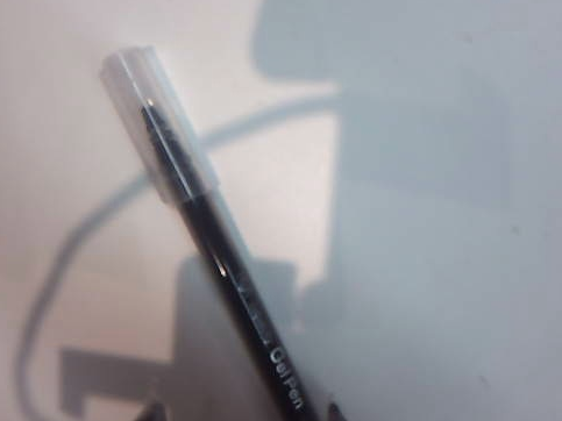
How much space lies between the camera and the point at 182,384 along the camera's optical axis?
0.14 metres

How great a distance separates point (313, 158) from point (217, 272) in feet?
0.11

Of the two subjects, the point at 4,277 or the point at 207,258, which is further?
the point at 4,277

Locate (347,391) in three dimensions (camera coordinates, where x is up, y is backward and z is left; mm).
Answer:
(-43, -125, -16)

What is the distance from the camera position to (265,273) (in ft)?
0.41

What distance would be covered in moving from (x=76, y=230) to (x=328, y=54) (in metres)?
0.08

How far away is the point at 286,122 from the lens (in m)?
0.12

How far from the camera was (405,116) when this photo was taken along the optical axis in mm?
112

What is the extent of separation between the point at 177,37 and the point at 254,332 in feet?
0.23

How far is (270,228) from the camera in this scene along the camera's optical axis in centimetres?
12.4

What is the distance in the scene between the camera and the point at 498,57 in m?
0.11

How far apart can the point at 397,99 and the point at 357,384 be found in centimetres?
6.6

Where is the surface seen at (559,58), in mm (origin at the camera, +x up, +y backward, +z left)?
(30, -103, -55)

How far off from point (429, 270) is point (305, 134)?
0.04 metres

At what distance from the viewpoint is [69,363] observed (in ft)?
0.48

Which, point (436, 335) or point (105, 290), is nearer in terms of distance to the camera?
point (436, 335)

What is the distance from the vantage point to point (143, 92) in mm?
127

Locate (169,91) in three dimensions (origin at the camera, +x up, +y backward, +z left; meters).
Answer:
(0.028, -0.126, 0.026)

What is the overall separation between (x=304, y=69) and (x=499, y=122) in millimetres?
43

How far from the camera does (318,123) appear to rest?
118 millimetres
